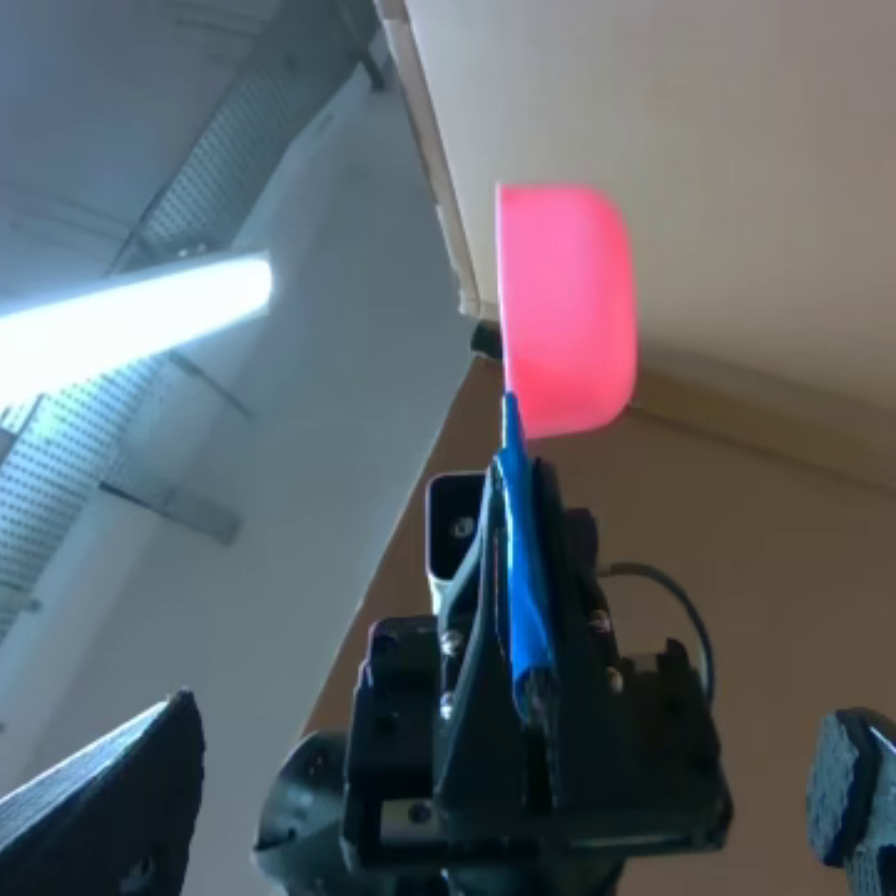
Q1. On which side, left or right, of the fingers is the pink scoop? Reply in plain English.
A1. I'd say right.

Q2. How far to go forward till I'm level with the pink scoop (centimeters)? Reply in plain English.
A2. About 12.8 centimeters along the axis.

